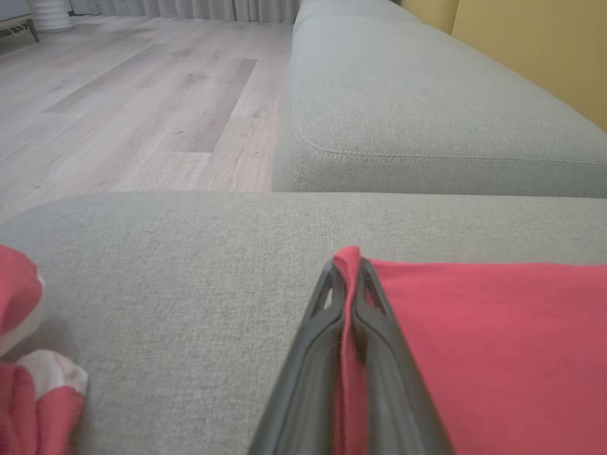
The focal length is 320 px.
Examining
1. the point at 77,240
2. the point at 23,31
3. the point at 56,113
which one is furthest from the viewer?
the point at 23,31

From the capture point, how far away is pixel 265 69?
1.868 m

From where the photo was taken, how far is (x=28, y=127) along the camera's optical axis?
124.8 cm

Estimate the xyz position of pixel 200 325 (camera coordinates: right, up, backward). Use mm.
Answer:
(-52, -50, -167)

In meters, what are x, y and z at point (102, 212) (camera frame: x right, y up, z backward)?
(-0.152, 0.011, -0.261)

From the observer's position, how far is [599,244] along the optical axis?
204mm

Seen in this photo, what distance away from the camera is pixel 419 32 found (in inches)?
36.45

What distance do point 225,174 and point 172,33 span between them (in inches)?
85.49

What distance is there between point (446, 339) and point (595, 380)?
0.063 metres

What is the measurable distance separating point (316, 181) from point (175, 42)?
2.427m

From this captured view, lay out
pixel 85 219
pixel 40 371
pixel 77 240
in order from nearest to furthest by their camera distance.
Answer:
pixel 40 371
pixel 77 240
pixel 85 219

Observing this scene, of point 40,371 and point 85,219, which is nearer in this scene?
point 40,371

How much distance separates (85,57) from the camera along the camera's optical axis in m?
1.987

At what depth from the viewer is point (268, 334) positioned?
16.0 centimetres

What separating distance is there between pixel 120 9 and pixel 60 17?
0.726 m

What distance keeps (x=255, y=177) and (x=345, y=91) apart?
1.687ft

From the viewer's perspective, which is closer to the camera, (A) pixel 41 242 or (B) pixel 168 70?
(A) pixel 41 242

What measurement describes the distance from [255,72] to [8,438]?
6.354 ft

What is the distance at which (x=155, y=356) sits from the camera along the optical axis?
15.4 cm

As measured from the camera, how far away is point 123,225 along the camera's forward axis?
24.4cm

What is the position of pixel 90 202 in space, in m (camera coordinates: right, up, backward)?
(-0.170, 0.020, -0.275)

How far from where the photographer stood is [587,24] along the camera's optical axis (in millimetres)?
559

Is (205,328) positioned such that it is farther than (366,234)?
No
